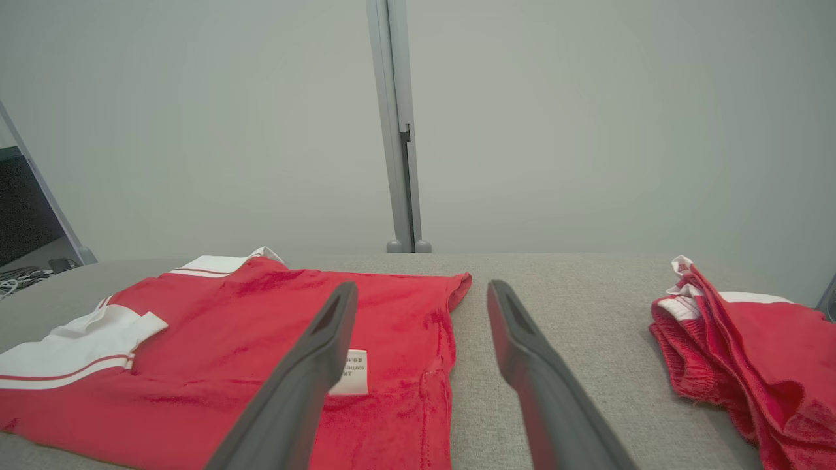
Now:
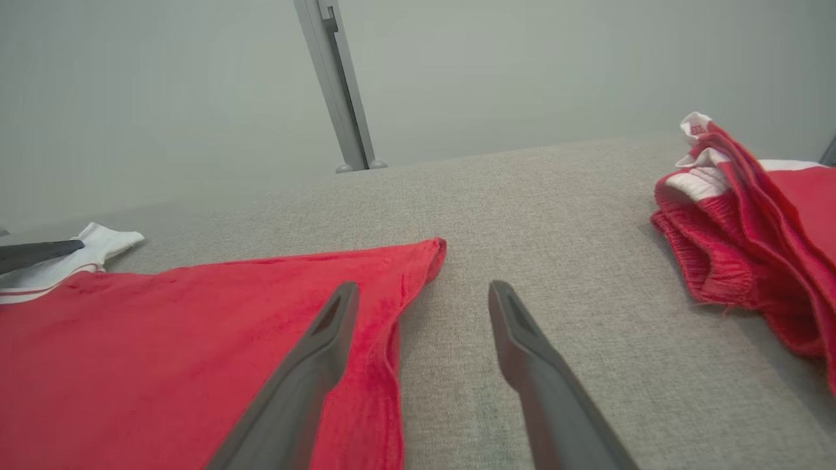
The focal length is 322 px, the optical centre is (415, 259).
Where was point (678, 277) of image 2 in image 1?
[666, 374]
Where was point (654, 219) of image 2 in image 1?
[651, 329]
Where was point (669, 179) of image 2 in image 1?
[660, 301]
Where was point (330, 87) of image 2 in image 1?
[394, 180]
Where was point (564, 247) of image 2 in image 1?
[581, 341]
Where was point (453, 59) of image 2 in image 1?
[498, 170]
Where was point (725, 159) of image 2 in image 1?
[699, 294]
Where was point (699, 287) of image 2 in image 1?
[677, 383]
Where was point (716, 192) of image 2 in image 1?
[692, 316]
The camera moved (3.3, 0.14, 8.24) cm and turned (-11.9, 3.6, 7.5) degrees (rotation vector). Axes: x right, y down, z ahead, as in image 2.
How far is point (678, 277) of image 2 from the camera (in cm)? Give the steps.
Same point in image 1: (666, 374)
Lens distortion: small
Without the rotation = (666, 374) rotated by (11.9, -3.6, -7.5) degrees = (634, 271)
Parallax in x = 634 − 678 = -44 px
Pixels from centre = 634 − 415 = 219 px
Depth = (focal length × move right − pixels from centre × move ahead) / parallax = (322 × 3.3 − 219 × 8.24) / (-44) = (1062.6 − 1804.56) / (-44) = -741.96 / (-44) = 16.9 cm
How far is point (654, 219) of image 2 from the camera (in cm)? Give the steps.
Same point in image 1: (651, 329)
Lens distortion: small
Without the rotation = (651, 329) rotated by (11.9, -3.6, -7.5) degrees = (621, 232)
Parallax in x = 621 − 654 = -33 px
Pixels from centre = 621 − 415 = 206 px
Depth = (focal length × move right − pixels from centre × move ahead) / parallax = (322 × 3.3 − 206 × 8.24) / (-33) = (1062.6 − 1697.44) / (-33) = -634.84 / (-33) = 19.2 cm
